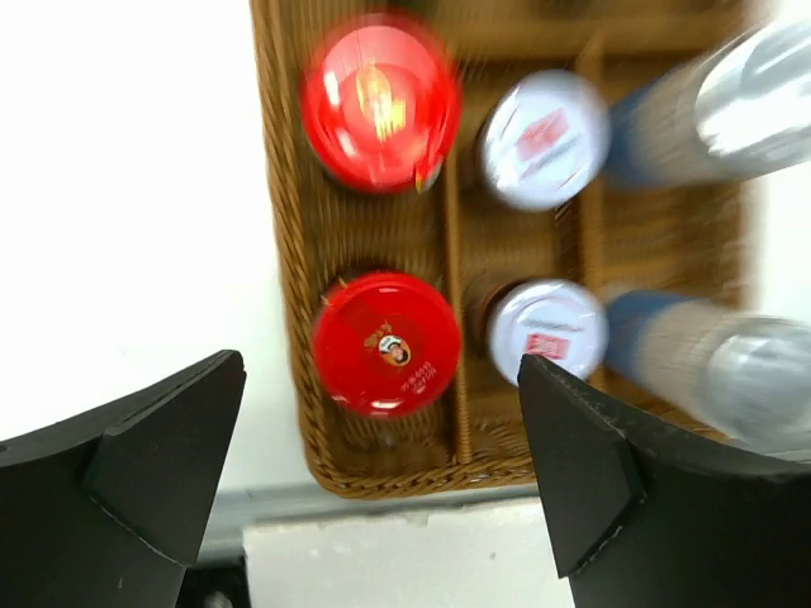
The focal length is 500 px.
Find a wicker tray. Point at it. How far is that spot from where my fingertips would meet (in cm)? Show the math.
Where the fingertips would meet: pixel (378, 364), depth ≈ 14.9 cm
Wicker tray: pixel (668, 240), depth ≈ 36.3 cm
Ahead = object depth − fingertip depth = 36.3 − 14.9 = 21.4 cm
Right of the fingertips ≈ 20.6 cm
Down from the fingertips ≈ -6.7 cm
Straight-line distance = √(ahead² + right² + down²) = √(21.4² + 20.6² + (-6.7)²) = 30.5 cm
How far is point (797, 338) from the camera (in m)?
0.216
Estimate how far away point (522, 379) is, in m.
0.147
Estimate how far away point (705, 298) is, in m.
0.340
